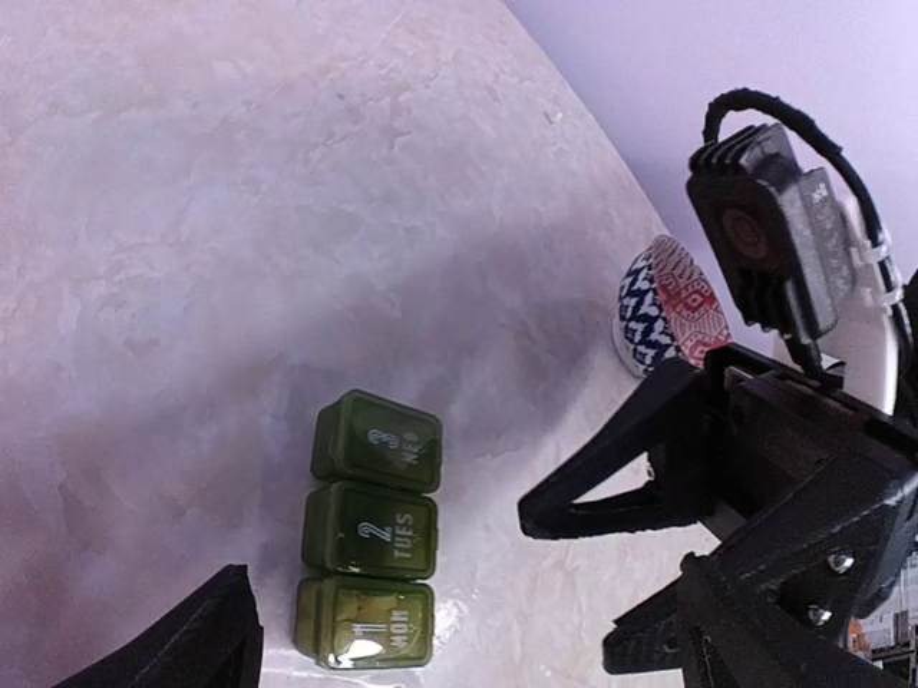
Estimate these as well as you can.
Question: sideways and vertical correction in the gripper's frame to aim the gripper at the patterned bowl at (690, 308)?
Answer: It's 7 inches right and 2 inches down.

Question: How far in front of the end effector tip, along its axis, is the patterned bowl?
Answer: Approx. 11 inches.

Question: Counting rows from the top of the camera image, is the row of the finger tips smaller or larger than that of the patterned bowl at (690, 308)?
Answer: The row number is larger for the finger tips.

